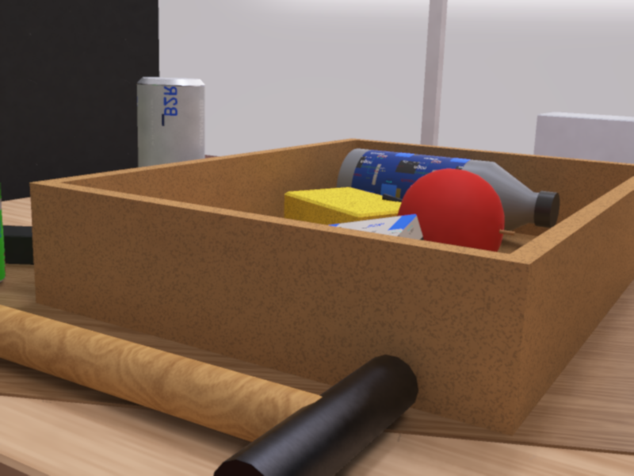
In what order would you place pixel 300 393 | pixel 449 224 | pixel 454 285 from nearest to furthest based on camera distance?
pixel 300 393
pixel 454 285
pixel 449 224

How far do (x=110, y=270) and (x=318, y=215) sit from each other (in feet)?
0.681

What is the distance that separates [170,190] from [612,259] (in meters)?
0.301

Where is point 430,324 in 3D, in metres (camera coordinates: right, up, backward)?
(0.050, -0.038, -0.333)

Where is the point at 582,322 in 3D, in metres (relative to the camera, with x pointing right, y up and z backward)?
(0.147, -0.047, -0.422)

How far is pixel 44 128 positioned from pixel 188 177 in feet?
1.500

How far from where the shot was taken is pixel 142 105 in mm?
591

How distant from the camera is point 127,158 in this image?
106.4 centimetres

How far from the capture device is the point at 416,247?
330 mm

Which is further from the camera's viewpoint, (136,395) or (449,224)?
(449,224)

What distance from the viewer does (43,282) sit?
0.464 meters

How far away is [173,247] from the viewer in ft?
1.325

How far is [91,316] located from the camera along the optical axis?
0.447 metres

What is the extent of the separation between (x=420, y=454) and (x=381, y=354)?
0.055m

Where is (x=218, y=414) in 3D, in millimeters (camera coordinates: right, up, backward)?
(-39, -70, -303)

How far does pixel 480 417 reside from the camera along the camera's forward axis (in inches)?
12.91

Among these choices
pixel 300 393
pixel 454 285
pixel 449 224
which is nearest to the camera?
pixel 300 393

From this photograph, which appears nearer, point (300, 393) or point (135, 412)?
point (300, 393)

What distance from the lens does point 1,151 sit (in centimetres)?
89.0

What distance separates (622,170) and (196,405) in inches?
18.68

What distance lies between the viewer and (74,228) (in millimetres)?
441

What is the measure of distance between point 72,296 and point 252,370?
0.137 metres
